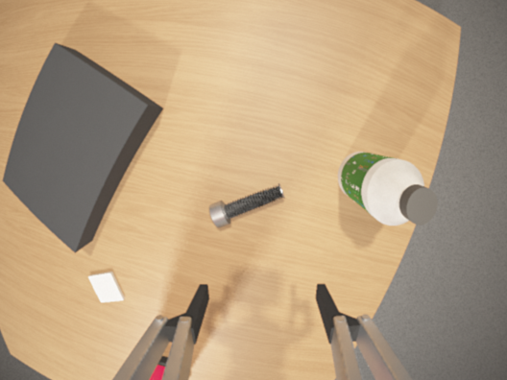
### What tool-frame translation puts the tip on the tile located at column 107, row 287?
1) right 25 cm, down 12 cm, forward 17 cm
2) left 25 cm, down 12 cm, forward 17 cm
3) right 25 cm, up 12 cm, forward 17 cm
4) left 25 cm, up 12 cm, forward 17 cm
2) left 25 cm, down 12 cm, forward 17 cm

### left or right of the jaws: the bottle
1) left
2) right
2) right

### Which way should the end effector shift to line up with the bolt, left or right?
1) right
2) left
2) left

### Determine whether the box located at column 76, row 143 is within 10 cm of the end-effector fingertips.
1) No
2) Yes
1) No

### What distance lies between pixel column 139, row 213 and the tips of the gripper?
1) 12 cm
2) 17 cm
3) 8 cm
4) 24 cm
4) 24 cm

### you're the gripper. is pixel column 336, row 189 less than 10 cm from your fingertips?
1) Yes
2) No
2) No

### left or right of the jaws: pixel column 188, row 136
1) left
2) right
1) left

